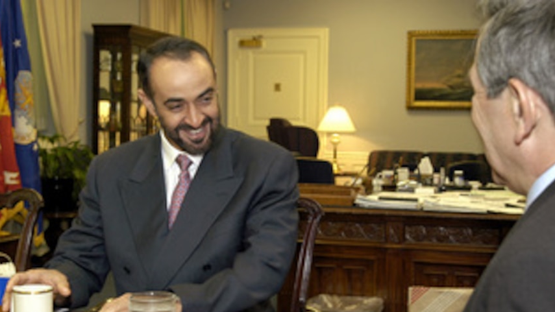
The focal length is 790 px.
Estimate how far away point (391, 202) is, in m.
4.102
